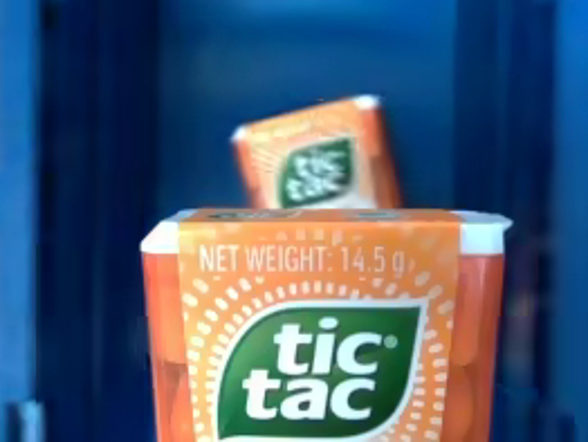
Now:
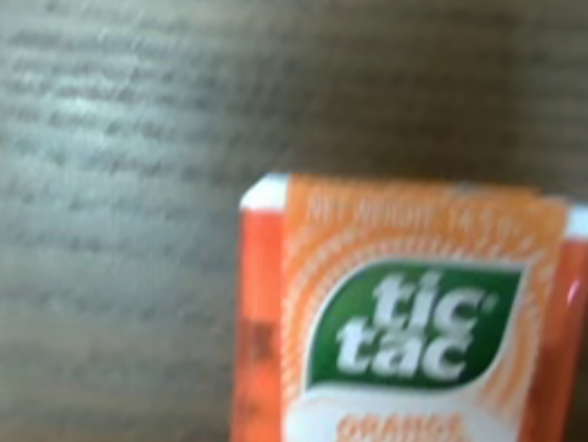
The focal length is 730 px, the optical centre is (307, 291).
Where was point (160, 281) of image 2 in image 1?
out of view
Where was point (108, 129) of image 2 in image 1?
out of view
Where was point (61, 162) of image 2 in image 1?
out of view
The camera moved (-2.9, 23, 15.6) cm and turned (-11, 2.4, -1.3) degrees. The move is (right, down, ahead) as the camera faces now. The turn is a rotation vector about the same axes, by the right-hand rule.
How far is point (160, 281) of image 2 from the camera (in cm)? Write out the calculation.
Same point in image 1: out of view, so can't triangulate
Depth by eye ≈ 9.5 cm
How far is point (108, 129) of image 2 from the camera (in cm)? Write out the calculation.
Same point in image 1: out of view, so can't triangulate
Depth by eye ≈ 9.1 cm
